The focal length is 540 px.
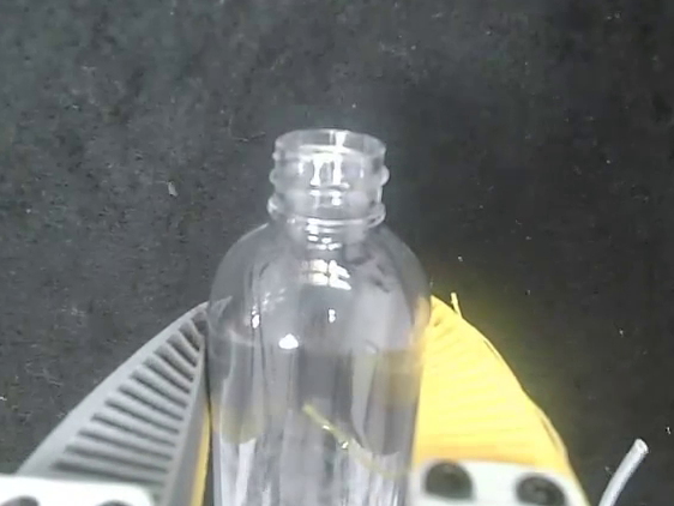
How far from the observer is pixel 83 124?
0.448 ft

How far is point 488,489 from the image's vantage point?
7.8 centimetres

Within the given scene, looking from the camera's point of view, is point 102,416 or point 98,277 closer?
point 102,416

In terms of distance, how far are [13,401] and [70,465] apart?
11.7 centimetres

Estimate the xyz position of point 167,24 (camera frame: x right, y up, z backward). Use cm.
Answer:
(-4.0, 5.4, -12.7)

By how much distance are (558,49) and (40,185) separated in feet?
0.452

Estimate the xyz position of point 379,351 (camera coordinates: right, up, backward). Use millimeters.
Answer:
(8, -18, -102)

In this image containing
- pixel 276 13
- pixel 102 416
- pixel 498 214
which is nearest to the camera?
pixel 102 416

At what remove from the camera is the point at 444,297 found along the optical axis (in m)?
0.165

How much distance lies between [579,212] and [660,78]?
0.039m

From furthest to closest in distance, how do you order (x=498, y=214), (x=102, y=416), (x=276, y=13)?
(x=498, y=214) > (x=276, y=13) > (x=102, y=416)

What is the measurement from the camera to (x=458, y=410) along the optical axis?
0.097m

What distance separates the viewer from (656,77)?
0.140 m

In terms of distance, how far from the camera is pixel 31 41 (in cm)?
12.7

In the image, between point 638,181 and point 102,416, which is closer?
point 102,416

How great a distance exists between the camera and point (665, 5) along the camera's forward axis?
0.433 ft

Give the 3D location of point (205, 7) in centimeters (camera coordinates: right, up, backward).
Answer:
(-3.1, 5.8, -12.6)

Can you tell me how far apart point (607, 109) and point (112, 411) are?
0.441ft

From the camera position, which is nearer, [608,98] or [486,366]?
[486,366]

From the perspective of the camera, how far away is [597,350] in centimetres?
17.7

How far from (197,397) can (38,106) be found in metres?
0.088

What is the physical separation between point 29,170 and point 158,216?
0.116ft

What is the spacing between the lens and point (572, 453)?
7.72 inches
